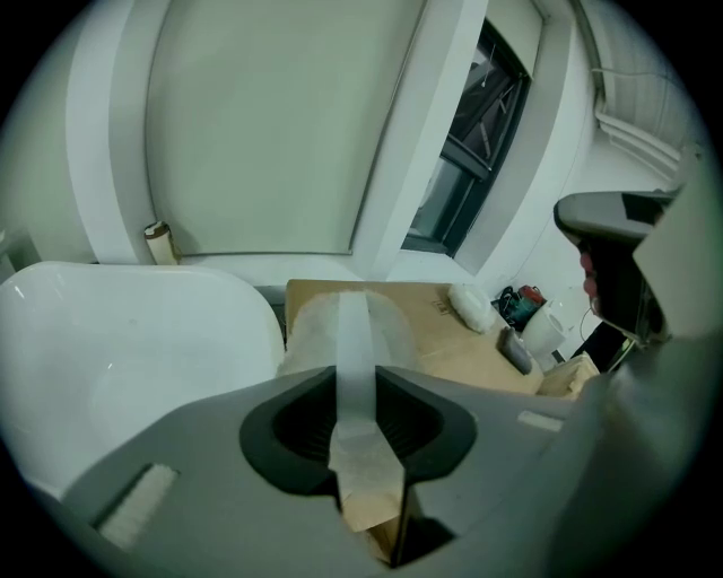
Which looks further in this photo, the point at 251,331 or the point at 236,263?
the point at 236,263

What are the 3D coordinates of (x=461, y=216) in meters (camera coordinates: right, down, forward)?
(0.741, -0.507, 1.060)

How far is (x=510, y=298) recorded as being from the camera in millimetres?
1594

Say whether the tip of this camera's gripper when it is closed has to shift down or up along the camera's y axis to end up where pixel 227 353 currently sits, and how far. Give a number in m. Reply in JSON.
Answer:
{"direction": "down", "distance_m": 0.090}

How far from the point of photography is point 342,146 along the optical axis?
46.0cm

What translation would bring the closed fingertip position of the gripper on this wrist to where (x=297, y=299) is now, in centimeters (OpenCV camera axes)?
(-13.9, -2.5, 25.1)

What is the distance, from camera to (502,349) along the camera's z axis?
400 millimetres

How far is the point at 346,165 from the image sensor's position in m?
0.51

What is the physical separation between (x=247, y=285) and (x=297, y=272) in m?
0.24

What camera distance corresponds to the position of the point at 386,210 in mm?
520

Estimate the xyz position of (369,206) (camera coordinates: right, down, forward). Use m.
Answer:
(0.046, -0.304, 0.604)

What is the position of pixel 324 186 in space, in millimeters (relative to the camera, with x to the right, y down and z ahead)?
(-113, -347, 536)

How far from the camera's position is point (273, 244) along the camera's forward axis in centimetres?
61.1

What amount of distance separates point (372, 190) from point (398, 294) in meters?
0.40

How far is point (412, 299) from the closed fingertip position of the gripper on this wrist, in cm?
39.4

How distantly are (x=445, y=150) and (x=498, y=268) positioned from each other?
98.7 centimetres

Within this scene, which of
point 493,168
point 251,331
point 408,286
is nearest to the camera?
point 251,331

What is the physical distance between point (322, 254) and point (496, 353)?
727 mm

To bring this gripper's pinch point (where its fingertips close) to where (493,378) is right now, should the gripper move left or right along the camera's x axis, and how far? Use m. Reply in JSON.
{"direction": "right", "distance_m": 0.329}

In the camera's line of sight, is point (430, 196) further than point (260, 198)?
Yes

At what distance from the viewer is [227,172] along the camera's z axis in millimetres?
382

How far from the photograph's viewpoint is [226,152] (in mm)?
344

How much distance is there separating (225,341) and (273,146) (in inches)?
21.56

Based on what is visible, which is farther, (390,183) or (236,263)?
(236,263)

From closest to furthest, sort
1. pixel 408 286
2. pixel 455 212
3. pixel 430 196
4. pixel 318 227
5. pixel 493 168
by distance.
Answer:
pixel 408 286, pixel 318 227, pixel 493 168, pixel 455 212, pixel 430 196

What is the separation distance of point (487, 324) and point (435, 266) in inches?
24.08

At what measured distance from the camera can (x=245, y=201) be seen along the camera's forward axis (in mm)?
465
